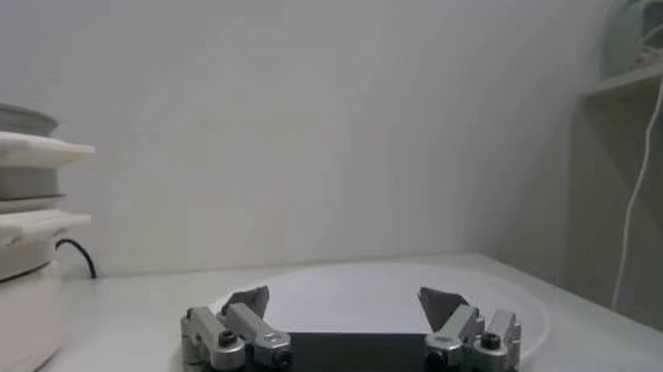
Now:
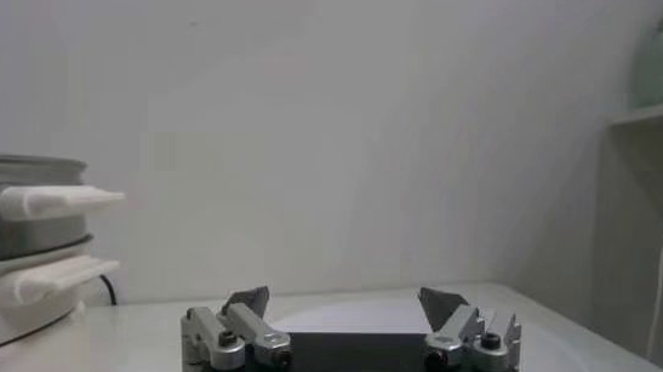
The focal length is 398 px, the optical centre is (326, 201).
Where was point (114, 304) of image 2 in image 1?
[94, 277]
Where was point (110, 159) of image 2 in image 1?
[86, 132]
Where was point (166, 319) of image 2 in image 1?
[147, 292]
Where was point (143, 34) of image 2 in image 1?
[116, 4]
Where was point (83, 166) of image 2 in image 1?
[53, 122]
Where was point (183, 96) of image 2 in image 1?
[159, 67]
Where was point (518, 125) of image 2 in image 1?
[493, 96]
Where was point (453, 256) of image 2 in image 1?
[431, 226]
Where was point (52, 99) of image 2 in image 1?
[24, 71]
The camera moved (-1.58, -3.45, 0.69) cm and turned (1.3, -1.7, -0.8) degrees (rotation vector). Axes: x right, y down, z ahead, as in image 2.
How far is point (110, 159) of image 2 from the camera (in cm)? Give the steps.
Same point in image 1: (86, 132)
Lens distortion: small
Corrected for the turn = (86, 132) rotated by (-1.3, 1.7, 0.8) degrees = (104, 139)
Shift in y = 139 - 159 = -20 px
Pixels from centre = 139 - 201 = -62 px
Depth = (focal length × move down - pixels from centre × move ahead) / shift = (398 × (-3.45) - (-62) × 0.69) / (-20) = (-1373.1 - (-42.78)) / (-20) = -1330.32 / (-20) = 66.5 cm
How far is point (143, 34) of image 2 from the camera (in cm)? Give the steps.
Same point in image 1: (116, 4)
Lens distortion: small
Corrected for the turn = (116, 4) rotated by (-1.3, 1.7, 0.8) degrees = (136, 15)
Shift in y = 15 - 34 = -19 px
Pixels from centre = 15 - 201 = -186 px
Depth = (focal length × move down - pixels from centre × move ahead) / shift = (398 × (-3.45) - (-186) × 0.69) / (-19) = (-1373.1 - (-128.34)) / (-19) = -1244.76 / (-19) = 65.5 cm
